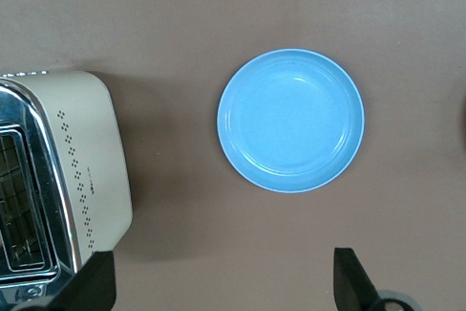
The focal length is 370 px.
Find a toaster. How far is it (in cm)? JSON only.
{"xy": [38, 131], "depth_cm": 34.8}
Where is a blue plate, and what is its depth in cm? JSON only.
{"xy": [290, 112], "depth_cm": 51.3}
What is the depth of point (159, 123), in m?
0.53
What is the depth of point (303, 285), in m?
0.57
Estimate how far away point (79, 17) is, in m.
0.51
